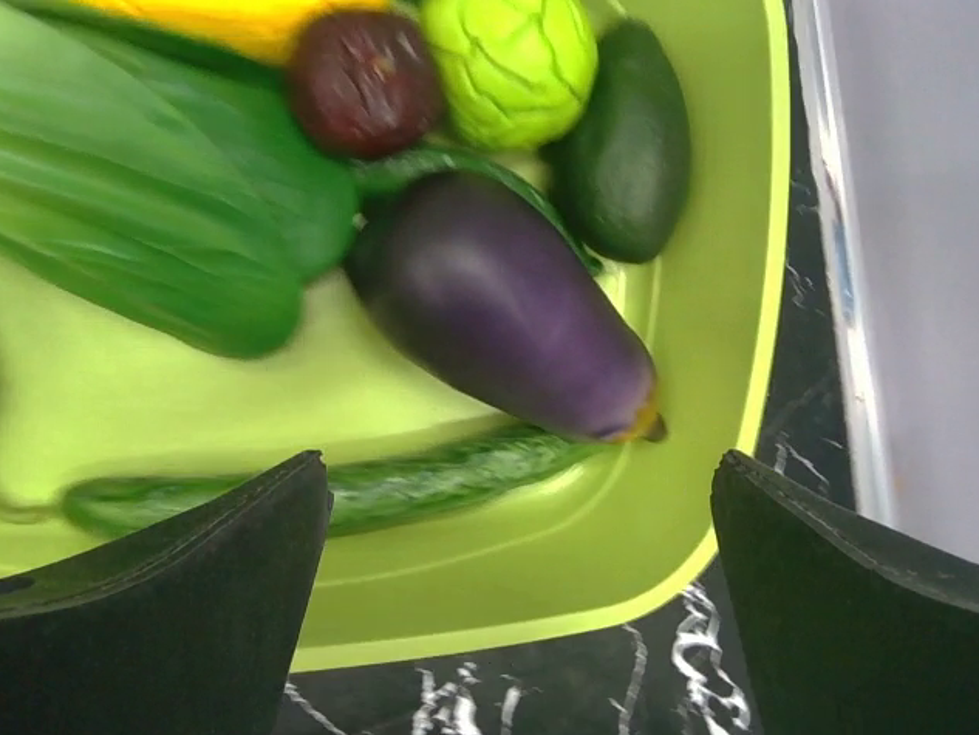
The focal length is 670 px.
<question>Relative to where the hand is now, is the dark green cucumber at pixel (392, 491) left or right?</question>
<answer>Going by the photo, left.</answer>
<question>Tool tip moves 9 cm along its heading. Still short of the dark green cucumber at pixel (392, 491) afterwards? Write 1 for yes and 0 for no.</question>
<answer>0</answer>
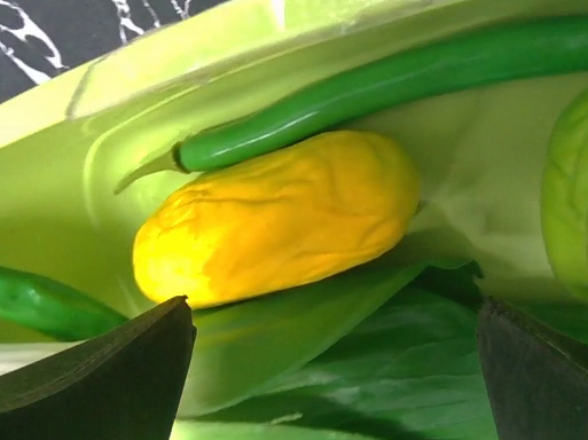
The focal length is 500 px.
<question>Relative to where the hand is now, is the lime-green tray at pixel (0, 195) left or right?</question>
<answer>Going by the photo, left.</answer>
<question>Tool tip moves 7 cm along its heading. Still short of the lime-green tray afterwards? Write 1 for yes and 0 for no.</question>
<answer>0</answer>
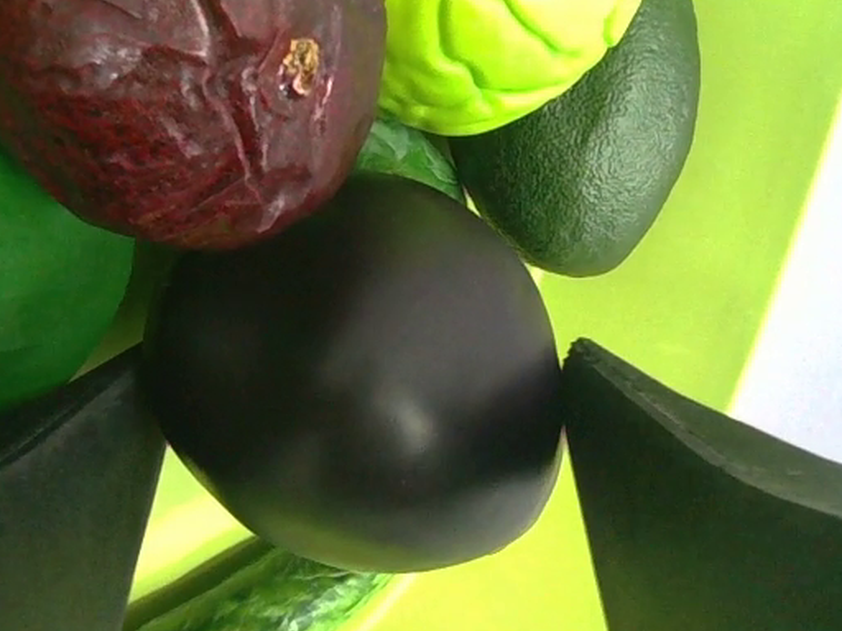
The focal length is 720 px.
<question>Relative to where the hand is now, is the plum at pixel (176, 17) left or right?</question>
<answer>Going by the photo, left.</answer>
